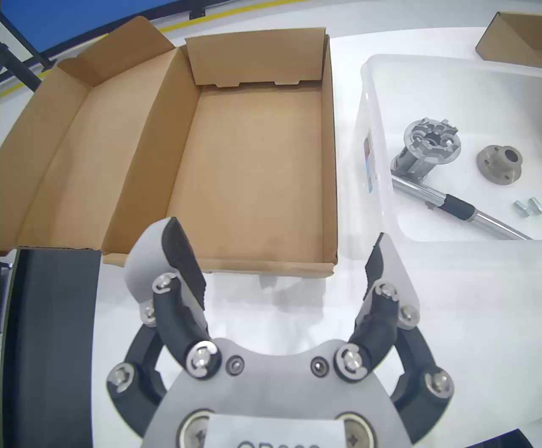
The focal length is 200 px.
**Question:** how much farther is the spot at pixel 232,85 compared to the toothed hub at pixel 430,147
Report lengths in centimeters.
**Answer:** 11.5

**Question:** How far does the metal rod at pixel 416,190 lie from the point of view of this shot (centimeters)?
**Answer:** 23.2

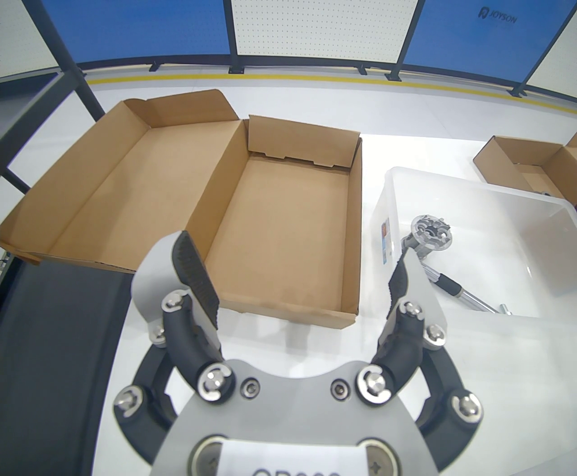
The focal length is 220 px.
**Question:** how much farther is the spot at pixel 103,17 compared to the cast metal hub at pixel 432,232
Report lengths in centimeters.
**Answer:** 92.3

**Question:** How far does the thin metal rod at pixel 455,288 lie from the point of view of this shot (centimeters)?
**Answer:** 29.3

